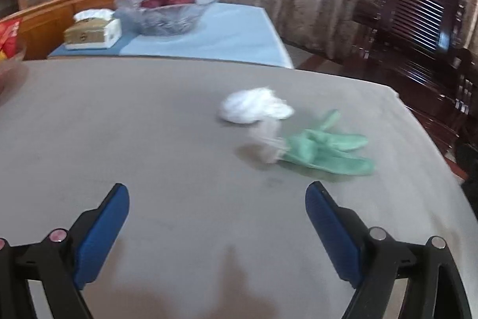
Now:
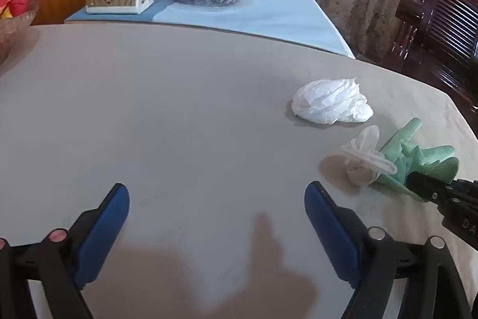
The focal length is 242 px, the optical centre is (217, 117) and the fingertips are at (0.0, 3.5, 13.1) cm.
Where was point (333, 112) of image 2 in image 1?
[250, 114]
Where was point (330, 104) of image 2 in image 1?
[245, 108]
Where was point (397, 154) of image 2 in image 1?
[302, 141]
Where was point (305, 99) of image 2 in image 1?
[226, 107]
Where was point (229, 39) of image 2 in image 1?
[179, 64]
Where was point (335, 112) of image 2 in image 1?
[252, 113]
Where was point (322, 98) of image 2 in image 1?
[237, 104]
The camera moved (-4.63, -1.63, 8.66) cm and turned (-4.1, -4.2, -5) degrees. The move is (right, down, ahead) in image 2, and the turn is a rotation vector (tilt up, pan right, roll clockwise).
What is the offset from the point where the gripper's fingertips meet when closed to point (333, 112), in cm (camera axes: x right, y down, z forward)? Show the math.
Match in image 1: (250, 114)
Lens distortion: too large to triangulate
Estimated depth ~ 20.4 cm
Right of the camera ~ 10.6 cm
Down from the camera ~ -0.4 cm
Offset = (right, down, depth) - fingertips = (10.6, -0.4, 20.4) - (0.0, 3.5, 13.1) = (10.6, -3.9, 7.3) cm
If I closed now, would that point be between the fingertips? no
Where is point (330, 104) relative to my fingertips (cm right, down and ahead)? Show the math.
Match in image 1: (245, 108)
Lens distortion: too large to triangulate
Estimated depth ~ 19.8 cm
Right of the camera ~ 10.0 cm
Down from the camera ~ -1.1 cm
Offset = (right, down, depth) - fingertips = (10.0, -1.1, 19.8) - (0.0, 3.5, 13.1) = (10.0, -4.6, 6.7) cm
If I closed now, would that point be between the fingertips? no
